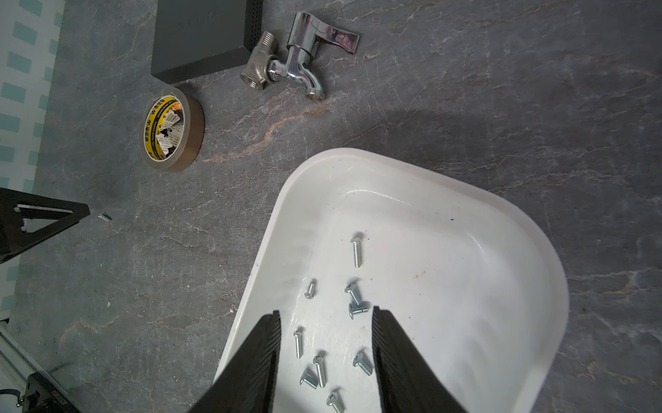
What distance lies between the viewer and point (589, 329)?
0.146 meters

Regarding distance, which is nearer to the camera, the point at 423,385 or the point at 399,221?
the point at 423,385

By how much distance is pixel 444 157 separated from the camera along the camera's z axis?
0.609 feet

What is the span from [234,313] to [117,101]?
0.389m

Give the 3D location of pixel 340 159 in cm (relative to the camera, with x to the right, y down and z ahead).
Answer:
(1.0, -2.4, 15.3)

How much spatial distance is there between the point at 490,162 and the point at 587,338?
0.390ft

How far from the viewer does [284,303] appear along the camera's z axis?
21.4cm

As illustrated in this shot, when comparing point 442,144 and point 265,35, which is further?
point 265,35

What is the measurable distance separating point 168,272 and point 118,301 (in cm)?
11.4

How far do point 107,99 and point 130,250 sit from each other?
257 millimetres

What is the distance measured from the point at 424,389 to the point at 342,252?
14.8 centimetres

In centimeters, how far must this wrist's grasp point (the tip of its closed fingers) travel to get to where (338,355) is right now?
13.1

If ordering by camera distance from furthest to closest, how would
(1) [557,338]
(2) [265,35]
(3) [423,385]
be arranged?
(2) [265,35] → (1) [557,338] → (3) [423,385]

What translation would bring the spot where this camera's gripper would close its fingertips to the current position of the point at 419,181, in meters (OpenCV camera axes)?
(0.053, -0.060, 0.039)

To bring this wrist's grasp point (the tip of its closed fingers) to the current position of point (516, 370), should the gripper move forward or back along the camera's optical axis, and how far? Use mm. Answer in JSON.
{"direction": "forward", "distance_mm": 19}

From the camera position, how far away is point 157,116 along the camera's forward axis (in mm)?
322

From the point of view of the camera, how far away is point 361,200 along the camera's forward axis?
0.672 feet

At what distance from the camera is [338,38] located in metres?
0.222

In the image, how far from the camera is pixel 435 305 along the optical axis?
0.579 ft

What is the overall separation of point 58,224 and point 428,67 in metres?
0.455

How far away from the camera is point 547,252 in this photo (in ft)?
0.348

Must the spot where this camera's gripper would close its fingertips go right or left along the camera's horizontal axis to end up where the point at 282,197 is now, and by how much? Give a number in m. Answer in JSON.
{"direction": "left", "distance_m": 0.031}

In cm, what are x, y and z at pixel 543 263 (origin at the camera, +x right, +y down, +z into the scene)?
(10.0, 2.7, 10.7)

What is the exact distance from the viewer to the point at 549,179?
0.159 meters

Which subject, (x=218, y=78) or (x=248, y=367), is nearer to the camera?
(x=248, y=367)

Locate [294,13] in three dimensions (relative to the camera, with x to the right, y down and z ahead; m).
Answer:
(-0.035, -0.193, 0.258)

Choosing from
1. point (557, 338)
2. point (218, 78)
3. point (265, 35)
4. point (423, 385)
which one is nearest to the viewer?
point (423, 385)
